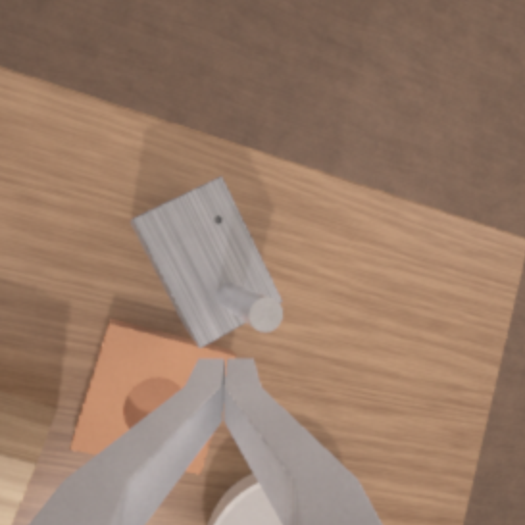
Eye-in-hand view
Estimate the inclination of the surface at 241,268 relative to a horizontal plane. 0 degrees
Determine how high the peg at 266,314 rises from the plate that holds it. 6.9 cm
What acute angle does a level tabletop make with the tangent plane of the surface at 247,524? 0 degrees
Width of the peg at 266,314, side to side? 1.4 cm
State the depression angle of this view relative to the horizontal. 74 degrees
